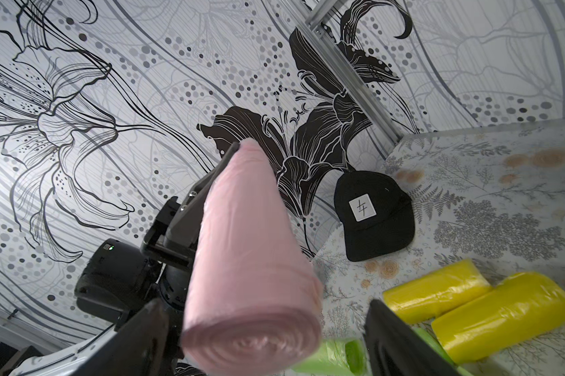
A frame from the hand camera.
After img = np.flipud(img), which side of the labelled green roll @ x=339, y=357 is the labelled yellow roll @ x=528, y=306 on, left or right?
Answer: right
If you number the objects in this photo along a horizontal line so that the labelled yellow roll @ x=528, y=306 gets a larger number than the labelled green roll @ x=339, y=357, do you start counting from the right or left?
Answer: left
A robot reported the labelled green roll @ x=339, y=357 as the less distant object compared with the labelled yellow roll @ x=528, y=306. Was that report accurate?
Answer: no
